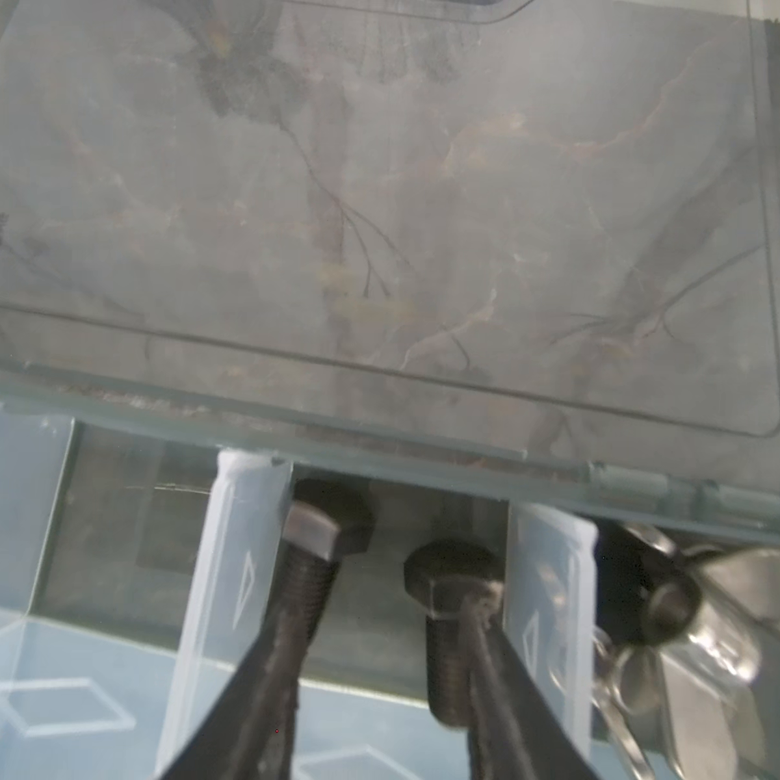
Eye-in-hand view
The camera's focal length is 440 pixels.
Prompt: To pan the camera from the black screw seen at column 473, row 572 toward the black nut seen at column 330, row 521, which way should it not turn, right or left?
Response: right

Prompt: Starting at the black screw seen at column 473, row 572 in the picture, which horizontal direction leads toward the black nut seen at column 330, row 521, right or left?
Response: left

